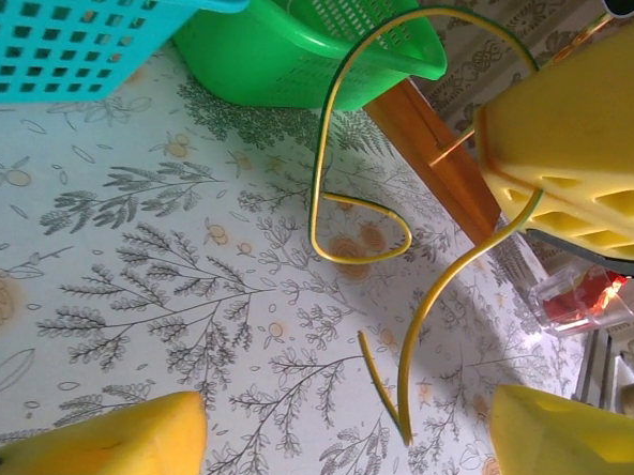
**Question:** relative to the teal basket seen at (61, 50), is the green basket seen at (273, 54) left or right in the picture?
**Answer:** right

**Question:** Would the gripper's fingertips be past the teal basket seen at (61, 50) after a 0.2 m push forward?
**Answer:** Yes

